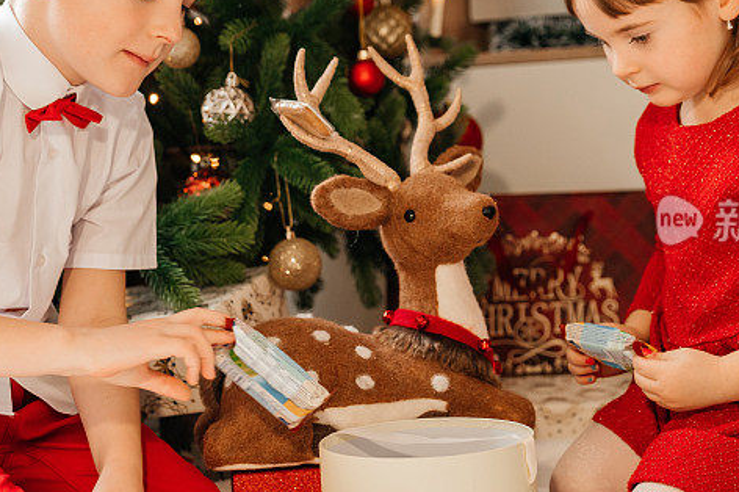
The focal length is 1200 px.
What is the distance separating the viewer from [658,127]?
1.33 meters

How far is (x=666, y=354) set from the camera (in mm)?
1149

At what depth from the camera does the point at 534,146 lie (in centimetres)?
214

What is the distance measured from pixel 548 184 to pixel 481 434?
1.10 metres

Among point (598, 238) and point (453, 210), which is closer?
point (453, 210)

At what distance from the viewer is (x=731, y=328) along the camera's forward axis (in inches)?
47.2

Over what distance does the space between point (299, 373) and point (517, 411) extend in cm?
36

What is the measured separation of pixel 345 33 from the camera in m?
1.75

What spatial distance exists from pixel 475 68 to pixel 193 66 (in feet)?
2.28

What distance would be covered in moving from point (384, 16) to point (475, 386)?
0.65m

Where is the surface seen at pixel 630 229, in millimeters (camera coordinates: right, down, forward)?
(420, -27, 1935)

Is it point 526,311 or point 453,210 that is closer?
point 453,210

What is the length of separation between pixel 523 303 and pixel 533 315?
0.03 meters

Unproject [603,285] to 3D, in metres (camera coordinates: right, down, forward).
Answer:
(0.38, 0.06, 1.92)

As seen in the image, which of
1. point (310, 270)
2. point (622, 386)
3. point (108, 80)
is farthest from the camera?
point (622, 386)

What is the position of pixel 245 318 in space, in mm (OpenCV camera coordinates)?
(-157, 92, 1517)

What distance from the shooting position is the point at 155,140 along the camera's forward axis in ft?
5.22

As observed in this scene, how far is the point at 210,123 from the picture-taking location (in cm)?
151

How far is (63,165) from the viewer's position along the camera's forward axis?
45.6 inches

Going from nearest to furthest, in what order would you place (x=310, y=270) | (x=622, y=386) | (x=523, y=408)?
(x=523, y=408) < (x=310, y=270) < (x=622, y=386)

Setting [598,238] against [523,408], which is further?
[598,238]

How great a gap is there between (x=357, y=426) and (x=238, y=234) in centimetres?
39

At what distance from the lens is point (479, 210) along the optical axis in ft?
4.30
